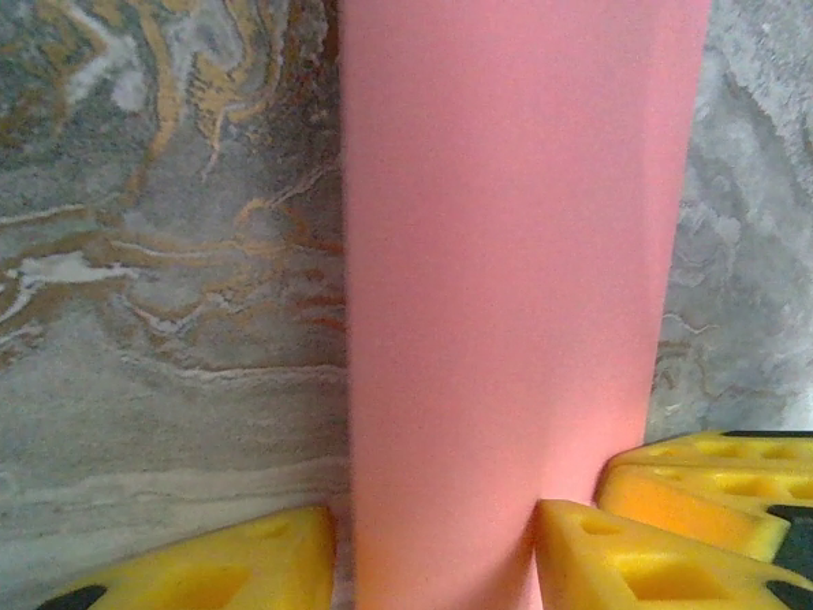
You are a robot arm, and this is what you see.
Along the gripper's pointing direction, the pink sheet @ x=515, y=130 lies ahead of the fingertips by 20 millimetres.
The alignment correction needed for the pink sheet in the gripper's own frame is 13 millimetres to the right and 64 millimetres up.
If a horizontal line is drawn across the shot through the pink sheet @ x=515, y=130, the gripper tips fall below it.
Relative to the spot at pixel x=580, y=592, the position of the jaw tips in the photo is higher.
